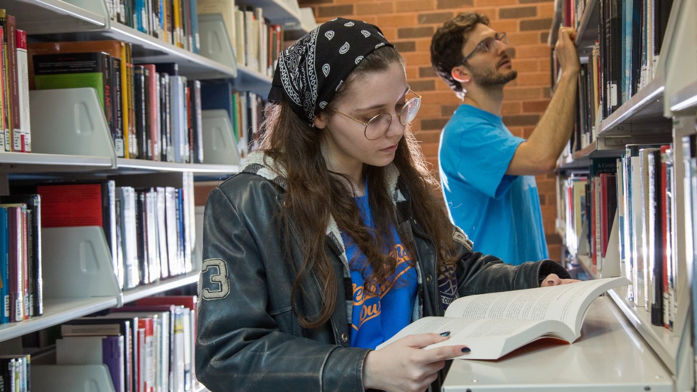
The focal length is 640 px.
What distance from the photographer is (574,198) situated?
266 centimetres

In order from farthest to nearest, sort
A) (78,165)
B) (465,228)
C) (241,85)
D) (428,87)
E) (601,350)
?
1. (428,87)
2. (241,85)
3. (465,228)
4. (78,165)
5. (601,350)

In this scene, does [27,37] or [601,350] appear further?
[27,37]

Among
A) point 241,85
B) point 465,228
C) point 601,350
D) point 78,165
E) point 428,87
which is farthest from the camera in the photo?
point 428,87

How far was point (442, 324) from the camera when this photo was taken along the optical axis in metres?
1.07

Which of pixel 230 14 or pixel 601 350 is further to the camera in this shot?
pixel 230 14

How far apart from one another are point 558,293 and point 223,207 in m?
0.61

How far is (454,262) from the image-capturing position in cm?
138

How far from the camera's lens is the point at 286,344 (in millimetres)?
1047

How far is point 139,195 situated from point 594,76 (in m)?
1.44

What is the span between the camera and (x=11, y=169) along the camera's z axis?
5.74 ft

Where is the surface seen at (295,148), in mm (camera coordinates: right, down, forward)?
(-108, -97, 1307)

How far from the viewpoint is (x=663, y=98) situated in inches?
36.8

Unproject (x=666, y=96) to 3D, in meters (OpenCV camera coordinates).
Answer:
(0.37, -0.12, 0.75)

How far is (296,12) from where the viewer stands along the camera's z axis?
136 inches

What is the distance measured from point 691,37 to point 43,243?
1635mm

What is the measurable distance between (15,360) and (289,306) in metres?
0.79

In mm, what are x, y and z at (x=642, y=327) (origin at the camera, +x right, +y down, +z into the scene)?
(467, 209, 1014)

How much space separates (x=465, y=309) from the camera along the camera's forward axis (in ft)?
3.91

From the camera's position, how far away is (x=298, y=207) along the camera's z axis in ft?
3.93

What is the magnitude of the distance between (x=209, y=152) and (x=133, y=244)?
853 millimetres

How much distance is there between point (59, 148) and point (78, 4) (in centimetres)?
39

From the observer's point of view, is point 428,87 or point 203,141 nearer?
point 203,141
